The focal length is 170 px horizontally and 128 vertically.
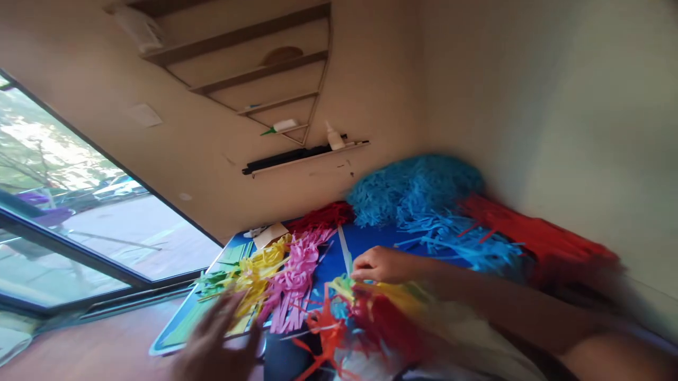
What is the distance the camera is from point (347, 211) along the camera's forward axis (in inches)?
31.27

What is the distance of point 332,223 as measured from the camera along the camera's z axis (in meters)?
0.80

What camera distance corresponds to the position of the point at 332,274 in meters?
0.54

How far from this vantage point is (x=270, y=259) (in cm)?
65.8

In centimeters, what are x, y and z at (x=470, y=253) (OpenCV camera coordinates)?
(35.0, 23.2, 45.8)

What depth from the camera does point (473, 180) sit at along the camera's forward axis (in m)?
0.65

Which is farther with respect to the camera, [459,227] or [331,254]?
[331,254]

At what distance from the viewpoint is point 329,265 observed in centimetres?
57.6

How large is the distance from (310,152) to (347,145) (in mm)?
168

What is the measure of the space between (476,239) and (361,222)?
0.40 m

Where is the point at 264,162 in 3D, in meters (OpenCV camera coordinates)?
(-0.341, -0.159, 0.720)

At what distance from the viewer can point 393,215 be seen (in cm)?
70.9

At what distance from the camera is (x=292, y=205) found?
109.1 cm

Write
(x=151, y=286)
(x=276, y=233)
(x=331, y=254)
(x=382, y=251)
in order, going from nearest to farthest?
(x=382, y=251) → (x=331, y=254) → (x=276, y=233) → (x=151, y=286)

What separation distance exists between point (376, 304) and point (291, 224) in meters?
0.61

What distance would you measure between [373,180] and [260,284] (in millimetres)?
649

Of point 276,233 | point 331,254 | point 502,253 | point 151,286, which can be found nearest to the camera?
point 502,253

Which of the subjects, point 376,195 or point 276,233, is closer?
point 376,195

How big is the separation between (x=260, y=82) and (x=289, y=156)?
355 mm

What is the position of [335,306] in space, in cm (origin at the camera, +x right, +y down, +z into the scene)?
(-2.0, 38.2, 41.4)

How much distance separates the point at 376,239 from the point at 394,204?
21.0 centimetres

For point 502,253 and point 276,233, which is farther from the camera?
point 276,233

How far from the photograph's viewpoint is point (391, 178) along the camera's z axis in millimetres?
730
